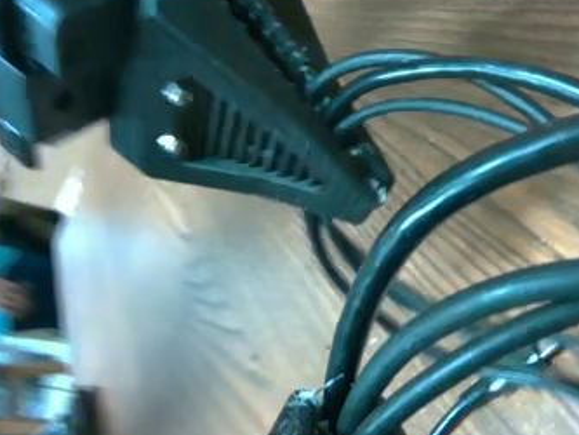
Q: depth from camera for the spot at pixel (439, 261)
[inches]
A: around 9.1 in
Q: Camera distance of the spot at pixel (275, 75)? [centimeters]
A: around 15.2 cm
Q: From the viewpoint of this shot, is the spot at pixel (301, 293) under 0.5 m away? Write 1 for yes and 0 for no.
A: 1
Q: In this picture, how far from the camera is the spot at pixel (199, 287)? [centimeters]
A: around 42.8 cm
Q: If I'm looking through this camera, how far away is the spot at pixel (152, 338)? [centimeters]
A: around 48.0 cm
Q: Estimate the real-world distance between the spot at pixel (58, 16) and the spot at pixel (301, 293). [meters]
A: around 0.207 m
